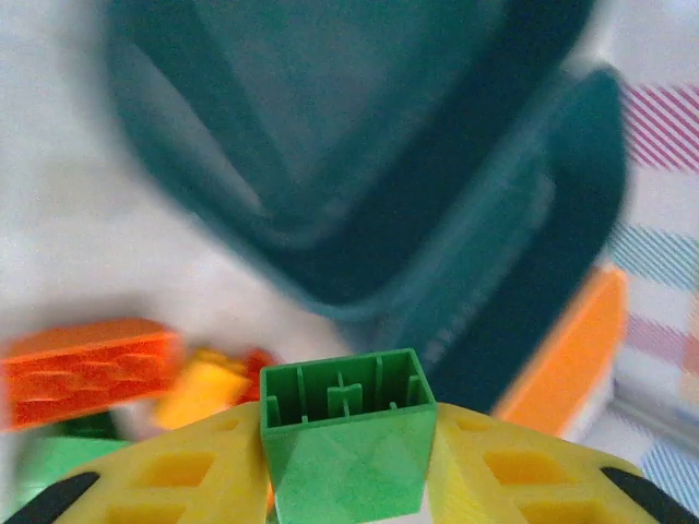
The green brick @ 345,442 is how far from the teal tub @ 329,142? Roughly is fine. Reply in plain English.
About 0.18 meters.
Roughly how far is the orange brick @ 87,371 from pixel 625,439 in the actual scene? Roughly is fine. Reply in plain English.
I'd say 0.86 meters.
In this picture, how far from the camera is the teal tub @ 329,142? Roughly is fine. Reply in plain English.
Roughly 0.23 meters.
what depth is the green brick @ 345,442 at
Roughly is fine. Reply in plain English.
Depth: 0.08 meters.
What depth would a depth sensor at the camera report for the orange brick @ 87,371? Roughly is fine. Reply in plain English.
The camera is 0.18 meters from the orange brick @ 87,371.
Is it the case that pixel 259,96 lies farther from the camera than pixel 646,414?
no
